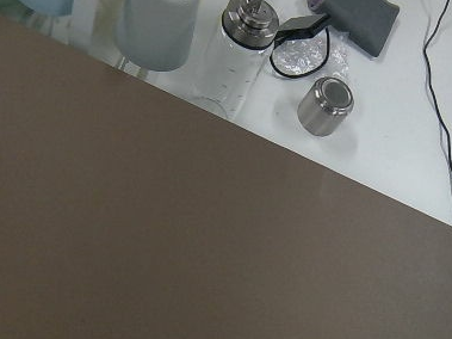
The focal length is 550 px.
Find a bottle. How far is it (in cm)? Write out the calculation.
Pixel: (240, 45)
Edges: (215, 31), (267, 55)
Size in the image = sqrt((267 - 215)^2 + (55 - 31)^2) = 57 px
Actual size: about 5.2 cm
Distance = focal length * actual size / size in the image = 550 * 5.2 / 57 = 50.2 cm
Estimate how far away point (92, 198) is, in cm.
44.2
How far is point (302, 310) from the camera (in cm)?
48.7
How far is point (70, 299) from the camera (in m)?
0.41
